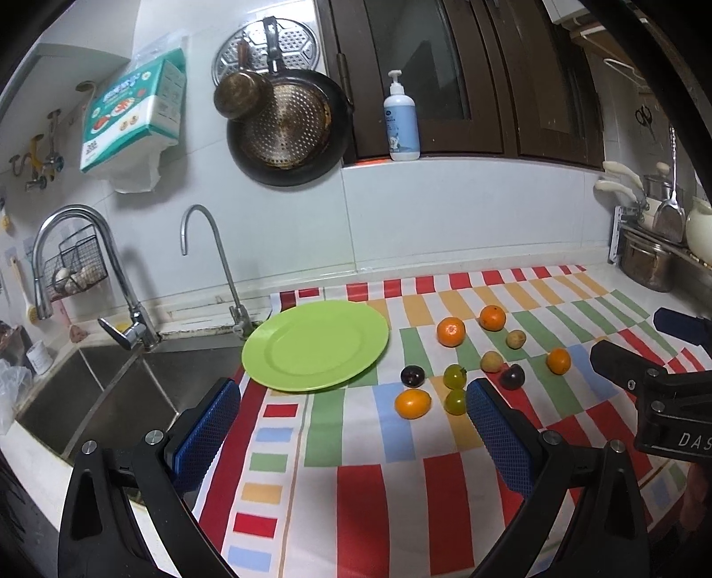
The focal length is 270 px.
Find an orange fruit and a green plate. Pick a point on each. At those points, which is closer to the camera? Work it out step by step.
Orange fruit: at (451, 330), depth ≈ 34.6 cm
Green plate: at (315, 346), depth ≈ 40.1 cm
Comparison: 34.6 < 40.1
Closer: orange fruit
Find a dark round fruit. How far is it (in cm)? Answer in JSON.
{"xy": [414, 374], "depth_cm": 29.6}
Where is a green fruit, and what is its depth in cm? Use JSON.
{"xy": [456, 376], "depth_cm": 28.0}
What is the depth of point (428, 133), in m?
0.475
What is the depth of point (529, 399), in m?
0.247
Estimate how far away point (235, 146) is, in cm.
39.0
